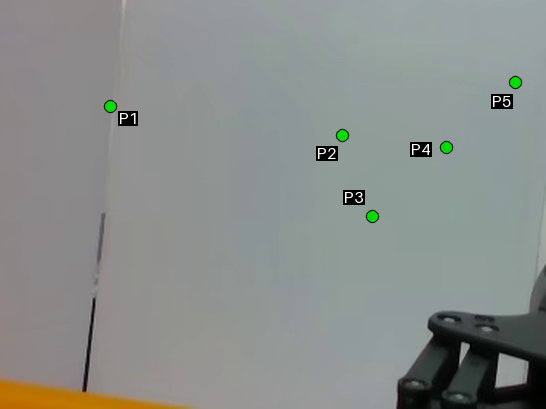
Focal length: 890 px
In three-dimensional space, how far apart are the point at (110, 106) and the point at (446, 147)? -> I get 29.2cm.
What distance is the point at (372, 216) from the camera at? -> Roughly 78.6cm.
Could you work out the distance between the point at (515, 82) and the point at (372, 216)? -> Somewhere around 17.1cm.
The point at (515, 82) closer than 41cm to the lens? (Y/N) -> N
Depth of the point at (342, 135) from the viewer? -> Looks like 78.7cm.
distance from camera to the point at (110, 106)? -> Somewhere near 77.8cm.
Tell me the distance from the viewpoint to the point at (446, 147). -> Roughly 77.4cm.
